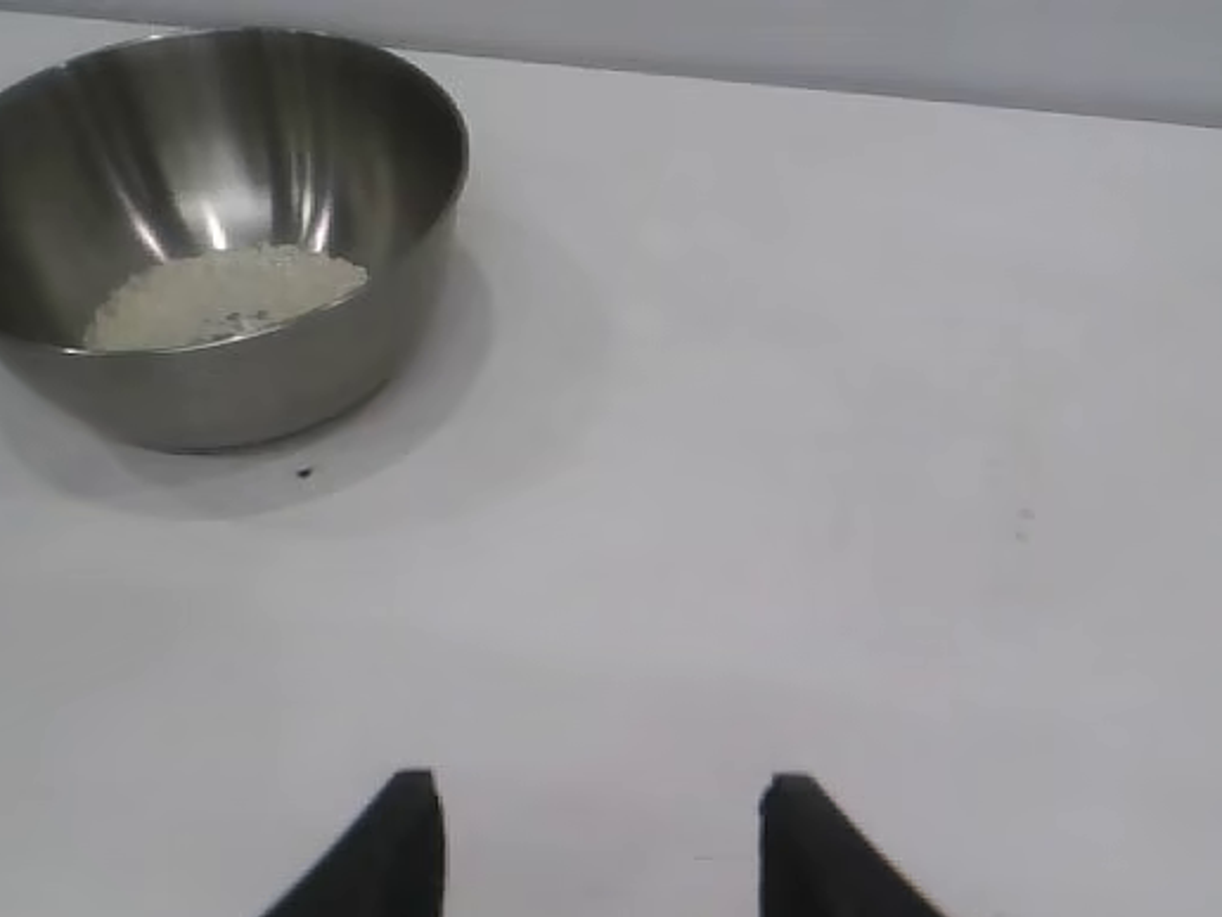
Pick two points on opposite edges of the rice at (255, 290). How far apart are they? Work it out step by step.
Physical span ≈ 11.0 cm
Edges: (91, 323), (365, 268)
Apparent span = √((365 − 91)² + (323 − 268)²) = 279 px
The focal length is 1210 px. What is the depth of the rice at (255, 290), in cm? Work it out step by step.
Depth = focal length × physical span / apparent span = 1210 × 11.0 / 279 = 47.7 cm
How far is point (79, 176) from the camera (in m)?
0.490
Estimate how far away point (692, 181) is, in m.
0.567
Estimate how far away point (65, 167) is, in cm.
48.6
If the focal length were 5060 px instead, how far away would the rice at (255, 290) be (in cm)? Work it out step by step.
Depth = focal length × physical span / apparent span = 5060 × 11.0 / 279 = 199.5 cm
